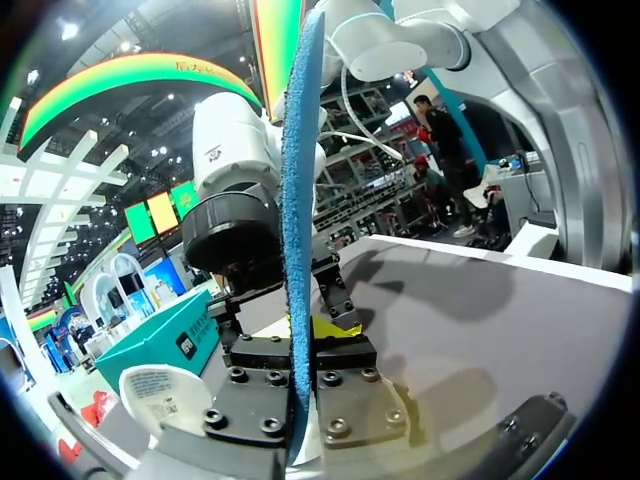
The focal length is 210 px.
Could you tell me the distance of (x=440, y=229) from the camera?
2.44m

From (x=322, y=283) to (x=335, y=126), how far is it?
257.1 cm

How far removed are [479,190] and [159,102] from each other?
5.94m

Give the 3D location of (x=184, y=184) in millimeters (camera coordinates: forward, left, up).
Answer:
(5739, 4108, 1757)

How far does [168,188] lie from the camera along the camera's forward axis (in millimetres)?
5482

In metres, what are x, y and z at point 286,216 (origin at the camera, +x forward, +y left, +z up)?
(0.062, 0.008, 0.007)

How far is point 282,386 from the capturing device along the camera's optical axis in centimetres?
6.2

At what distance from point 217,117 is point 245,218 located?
0.18m

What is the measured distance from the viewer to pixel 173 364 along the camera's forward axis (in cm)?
29.8

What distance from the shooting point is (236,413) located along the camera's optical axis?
4.6 cm

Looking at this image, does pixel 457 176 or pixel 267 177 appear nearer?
pixel 267 177

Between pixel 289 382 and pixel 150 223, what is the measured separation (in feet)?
23.69

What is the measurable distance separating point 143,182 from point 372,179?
6.70 m

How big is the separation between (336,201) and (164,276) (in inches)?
221.05

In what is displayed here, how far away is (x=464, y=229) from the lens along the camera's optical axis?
1945 mm

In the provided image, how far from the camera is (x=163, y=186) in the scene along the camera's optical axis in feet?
17.72

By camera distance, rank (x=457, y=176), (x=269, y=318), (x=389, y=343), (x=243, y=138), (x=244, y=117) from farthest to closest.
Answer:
(x=457, y=176) → (x=269, y=318) → (x=389, y=343) → (x=244, y=117) → (x=243, y=138)

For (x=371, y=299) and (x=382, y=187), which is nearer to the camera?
(x=371, y=299)

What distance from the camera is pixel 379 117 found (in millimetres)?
2342

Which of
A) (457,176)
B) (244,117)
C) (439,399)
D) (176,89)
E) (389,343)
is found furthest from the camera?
(176,89)

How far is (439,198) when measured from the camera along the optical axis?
100.85 inches

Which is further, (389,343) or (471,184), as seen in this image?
(471,184)

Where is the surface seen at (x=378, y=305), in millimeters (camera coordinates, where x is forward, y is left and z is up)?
(360, -119, -120)
